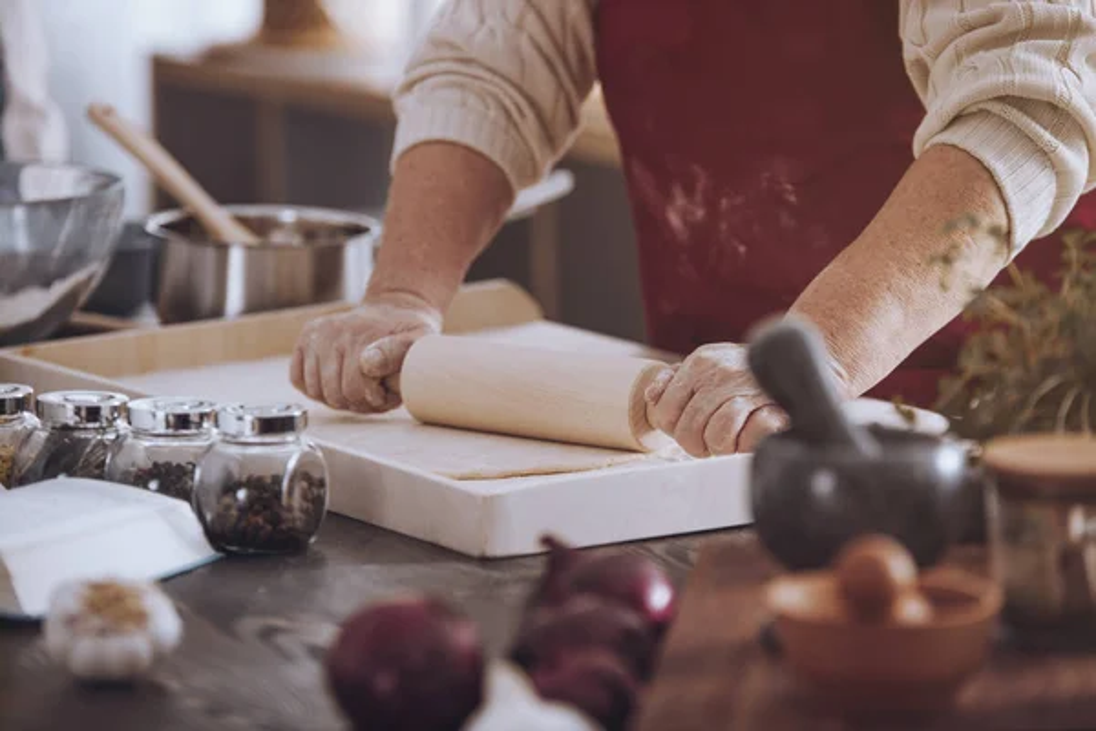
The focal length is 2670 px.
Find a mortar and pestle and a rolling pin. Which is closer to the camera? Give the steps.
Mortar and pestle: pixel (844, 466), depth ≈ 140.8 cm
Rolling pin: pixel (532, 391), depth ≈ 197.0 cm
Comparison: 140.8 < 197.0
Closer to the camera: mortar and pestle
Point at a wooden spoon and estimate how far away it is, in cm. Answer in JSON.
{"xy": [172, 176], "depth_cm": 253.7}
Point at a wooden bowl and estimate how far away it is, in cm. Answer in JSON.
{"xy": [885, 642], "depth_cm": 132.6}
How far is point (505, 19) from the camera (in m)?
2.340
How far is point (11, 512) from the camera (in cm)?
165.4
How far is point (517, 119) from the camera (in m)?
2.331
